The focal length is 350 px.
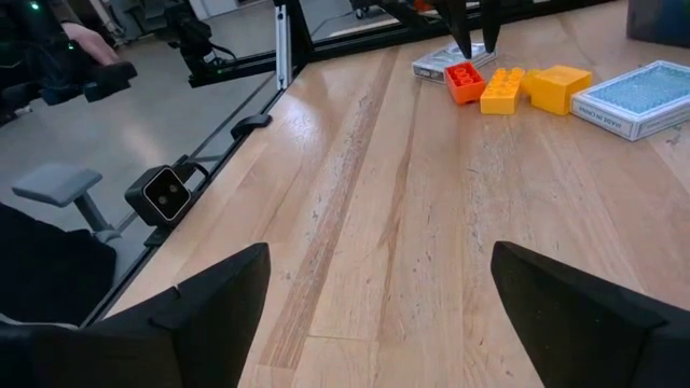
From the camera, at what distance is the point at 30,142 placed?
11.635 feet

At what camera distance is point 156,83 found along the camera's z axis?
13.506 ft

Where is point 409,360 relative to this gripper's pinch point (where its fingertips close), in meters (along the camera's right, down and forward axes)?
(0.024, 0.071, 0.082)

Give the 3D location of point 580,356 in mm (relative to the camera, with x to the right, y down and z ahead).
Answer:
(48, 33, 72)

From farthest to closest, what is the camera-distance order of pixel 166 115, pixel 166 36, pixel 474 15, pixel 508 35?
pixel 166 115 → pixel 166 36 → pixel 474 15 → pixel 508 35

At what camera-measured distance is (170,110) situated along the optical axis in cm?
328.9

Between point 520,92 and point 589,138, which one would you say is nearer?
point 589,138

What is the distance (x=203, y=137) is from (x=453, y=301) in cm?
267.6

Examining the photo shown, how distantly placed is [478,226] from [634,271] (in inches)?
3.54

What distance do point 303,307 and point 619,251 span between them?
19.9cm

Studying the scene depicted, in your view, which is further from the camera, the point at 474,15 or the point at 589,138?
the point at 474,15

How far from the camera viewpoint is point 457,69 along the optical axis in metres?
0.404

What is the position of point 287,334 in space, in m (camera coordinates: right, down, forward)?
(-0.038, 0.089, 0.225)

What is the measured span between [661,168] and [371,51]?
0.489 meters

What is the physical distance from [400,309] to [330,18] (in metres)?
4.195

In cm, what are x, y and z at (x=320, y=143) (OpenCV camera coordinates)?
(-3.0, -6.2, 41.0)

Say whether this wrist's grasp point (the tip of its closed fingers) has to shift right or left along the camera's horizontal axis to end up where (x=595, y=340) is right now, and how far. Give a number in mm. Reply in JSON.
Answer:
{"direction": "right", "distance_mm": 38}

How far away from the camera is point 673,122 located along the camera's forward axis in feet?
0.900

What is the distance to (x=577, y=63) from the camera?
0.396 m

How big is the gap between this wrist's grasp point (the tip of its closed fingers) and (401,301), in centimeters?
12.4

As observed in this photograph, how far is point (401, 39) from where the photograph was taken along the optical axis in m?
0.605

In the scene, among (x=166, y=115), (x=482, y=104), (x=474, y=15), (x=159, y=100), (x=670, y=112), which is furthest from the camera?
(x=159, y=100)

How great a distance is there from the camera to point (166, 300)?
0.068 m

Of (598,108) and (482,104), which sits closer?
(598,108)

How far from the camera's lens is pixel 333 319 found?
22.4 cm

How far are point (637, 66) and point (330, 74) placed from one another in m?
0.406

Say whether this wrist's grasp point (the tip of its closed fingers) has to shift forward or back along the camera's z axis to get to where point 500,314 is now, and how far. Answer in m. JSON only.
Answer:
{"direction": "forward", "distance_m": 0.088}
